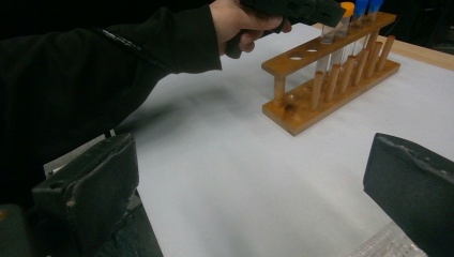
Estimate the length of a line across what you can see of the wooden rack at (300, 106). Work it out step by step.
Actual span ≈ 21.1 cm
Edge pixels: (262, 107), (392, 42)
Apparent span = √((392 − 262)² + (107 − 42)²) = 145 px
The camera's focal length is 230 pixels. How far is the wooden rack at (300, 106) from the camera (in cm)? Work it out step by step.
Depth = focal length × actual span ÷ apparent span = 230 × 21.1 ÷ 145 = 33.5 cm
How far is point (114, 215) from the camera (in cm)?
7.1
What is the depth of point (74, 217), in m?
0.055
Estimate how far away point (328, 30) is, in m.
0.301
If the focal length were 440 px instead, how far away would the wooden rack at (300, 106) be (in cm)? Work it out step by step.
Depth = focal length × actual span ÷ apparent span = 440 × 21.1 ÷ 145 = 64.0 cm
